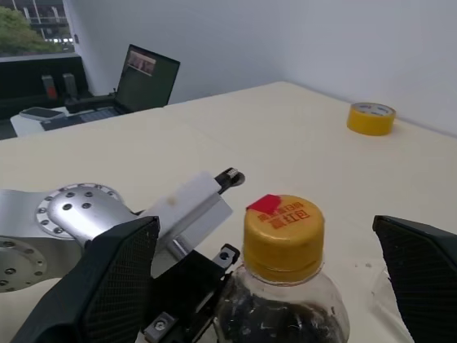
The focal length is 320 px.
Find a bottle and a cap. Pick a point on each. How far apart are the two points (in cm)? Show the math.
Bottle: at (282, 326), depth ≈ 12.2 cm
Cap: at (283, 236), depth ≈ 10.0 cm
Gap in the image plane ≈ 3.7 cm
Depth gap = 12.2 - 10.0 = 2.2 cm
Distance = √(gap in the image plane² + depth gap²) = √(3.7² + 2.2²) = 4.3 cm
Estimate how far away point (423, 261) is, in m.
0.08
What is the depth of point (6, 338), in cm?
24.8
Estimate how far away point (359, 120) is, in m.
0.61
